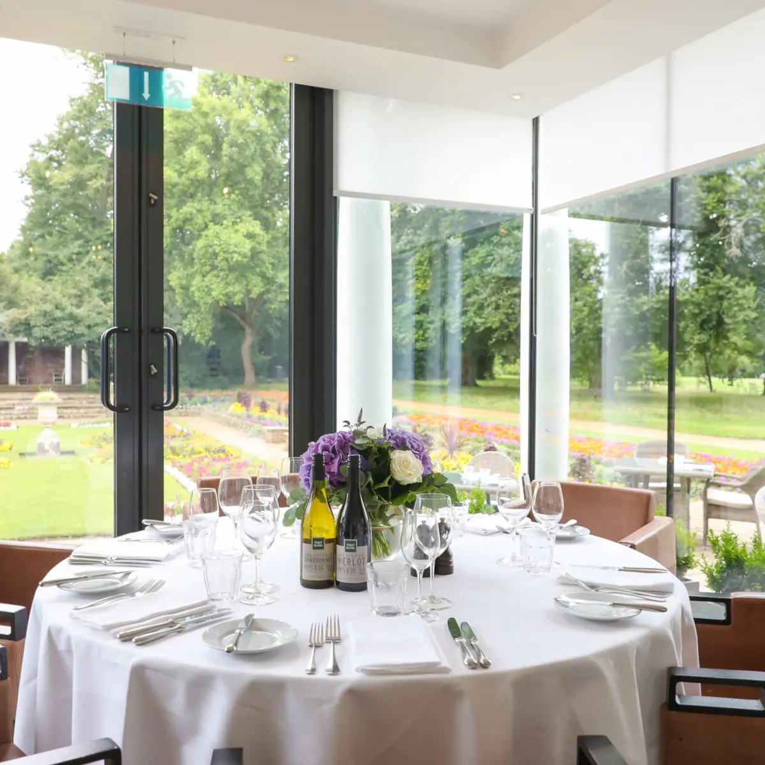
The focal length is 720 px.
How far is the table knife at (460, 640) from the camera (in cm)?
150.7
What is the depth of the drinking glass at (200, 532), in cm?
194.0
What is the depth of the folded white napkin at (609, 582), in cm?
194.8
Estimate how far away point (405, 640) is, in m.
1.45
